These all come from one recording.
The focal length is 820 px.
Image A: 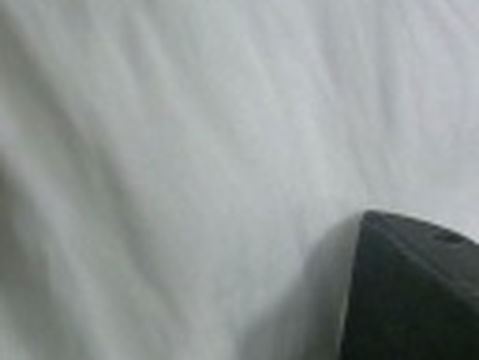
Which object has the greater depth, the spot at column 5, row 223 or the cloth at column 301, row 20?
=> cloth at column 301, row 20
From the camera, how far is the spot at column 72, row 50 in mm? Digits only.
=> 117
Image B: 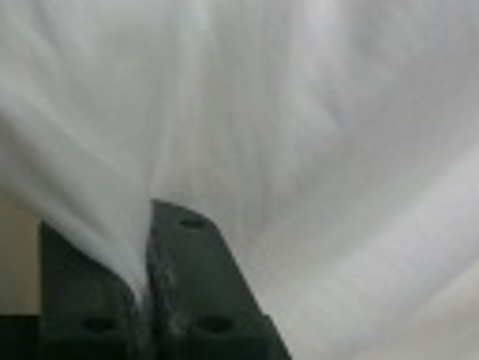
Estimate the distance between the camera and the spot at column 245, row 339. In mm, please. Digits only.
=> 78
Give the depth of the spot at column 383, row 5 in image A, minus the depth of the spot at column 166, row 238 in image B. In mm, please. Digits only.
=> 60
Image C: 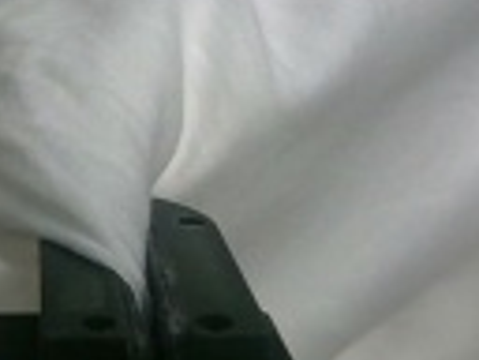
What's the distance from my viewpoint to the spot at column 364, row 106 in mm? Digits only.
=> 177
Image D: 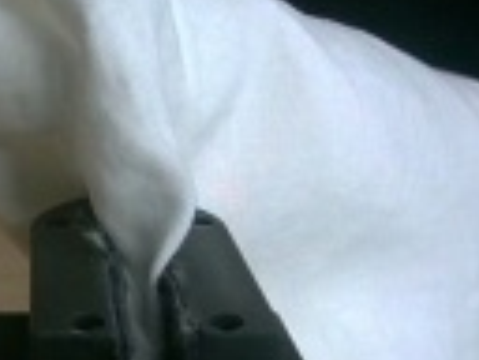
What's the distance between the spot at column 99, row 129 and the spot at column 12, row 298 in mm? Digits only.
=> 176
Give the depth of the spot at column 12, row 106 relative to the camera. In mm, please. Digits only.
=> 118
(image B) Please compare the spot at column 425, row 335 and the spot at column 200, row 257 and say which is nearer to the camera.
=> spot at column 200, row 257
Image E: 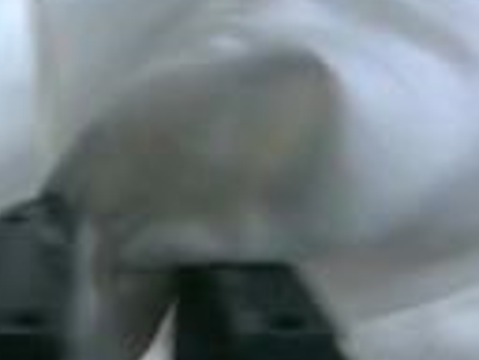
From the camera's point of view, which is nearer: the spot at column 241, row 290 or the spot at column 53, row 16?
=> spot at column 241, row 290
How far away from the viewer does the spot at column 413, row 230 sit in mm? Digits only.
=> 159
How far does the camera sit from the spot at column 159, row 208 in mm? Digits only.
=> 133
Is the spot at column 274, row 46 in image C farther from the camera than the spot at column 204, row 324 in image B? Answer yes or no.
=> yes
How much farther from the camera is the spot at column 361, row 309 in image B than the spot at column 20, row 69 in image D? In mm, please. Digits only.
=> 45
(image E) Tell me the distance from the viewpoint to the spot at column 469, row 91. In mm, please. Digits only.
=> 151
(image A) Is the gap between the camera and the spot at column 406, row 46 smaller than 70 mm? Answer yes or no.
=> no
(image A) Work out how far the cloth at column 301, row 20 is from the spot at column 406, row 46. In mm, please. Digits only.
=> 20
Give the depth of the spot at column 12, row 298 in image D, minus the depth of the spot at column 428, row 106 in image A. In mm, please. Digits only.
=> 119
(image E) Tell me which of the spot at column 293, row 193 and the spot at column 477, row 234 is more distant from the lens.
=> spot at column 477, row 234
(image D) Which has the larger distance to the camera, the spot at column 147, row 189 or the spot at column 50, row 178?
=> spot at column 50, row 178
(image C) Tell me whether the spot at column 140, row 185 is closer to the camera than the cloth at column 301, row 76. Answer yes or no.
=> yes
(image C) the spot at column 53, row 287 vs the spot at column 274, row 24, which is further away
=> spot at column 274, row 24
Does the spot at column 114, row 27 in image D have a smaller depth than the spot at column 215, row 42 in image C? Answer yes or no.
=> yes
